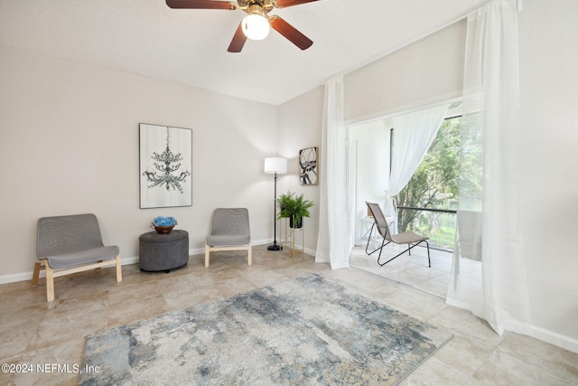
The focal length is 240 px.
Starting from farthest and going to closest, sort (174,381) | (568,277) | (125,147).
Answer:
(125,147), (568,277), (174,381)

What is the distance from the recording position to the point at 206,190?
14.1 feet

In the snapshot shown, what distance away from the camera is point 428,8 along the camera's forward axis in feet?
7.38

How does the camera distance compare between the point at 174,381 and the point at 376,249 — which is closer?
the point at 174,381

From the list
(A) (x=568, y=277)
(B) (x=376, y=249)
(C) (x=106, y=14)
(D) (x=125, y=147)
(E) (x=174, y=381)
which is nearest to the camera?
(E) (x=174, y=381)

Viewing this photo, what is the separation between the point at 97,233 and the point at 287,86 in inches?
138

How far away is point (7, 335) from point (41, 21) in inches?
115

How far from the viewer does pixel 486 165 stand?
2156 mm

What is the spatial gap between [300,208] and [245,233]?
1.04m

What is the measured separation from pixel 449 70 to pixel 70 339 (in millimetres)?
4142

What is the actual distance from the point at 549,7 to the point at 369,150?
312 cm

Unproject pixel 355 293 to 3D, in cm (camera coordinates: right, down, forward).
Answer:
(75, 113, 275)

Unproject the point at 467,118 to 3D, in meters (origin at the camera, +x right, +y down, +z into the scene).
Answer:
(1.68, -0.70, 2.30)

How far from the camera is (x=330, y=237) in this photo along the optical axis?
144 inches

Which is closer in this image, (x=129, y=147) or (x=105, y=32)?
(x=105, y=32)

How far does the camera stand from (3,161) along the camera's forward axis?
2.90m

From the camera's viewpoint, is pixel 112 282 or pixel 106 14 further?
pixel 112 282

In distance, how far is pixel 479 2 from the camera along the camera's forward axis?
7.10 feet

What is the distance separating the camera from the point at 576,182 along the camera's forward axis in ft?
5.93

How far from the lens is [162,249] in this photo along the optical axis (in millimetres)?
3279

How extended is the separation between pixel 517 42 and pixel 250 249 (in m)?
3.63

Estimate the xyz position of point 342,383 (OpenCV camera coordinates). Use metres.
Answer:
(0.33, 1.16, 1.49)

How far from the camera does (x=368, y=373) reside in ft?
5.16
